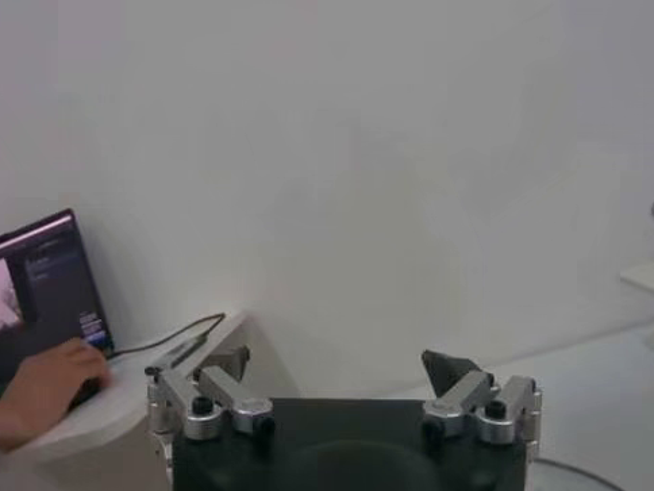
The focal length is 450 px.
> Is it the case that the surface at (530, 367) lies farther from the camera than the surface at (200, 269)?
No
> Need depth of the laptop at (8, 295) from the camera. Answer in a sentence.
Its depth is about 74.7 centimetres.
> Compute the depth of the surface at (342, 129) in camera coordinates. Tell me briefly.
Somewhere near 64.4 centimetres.
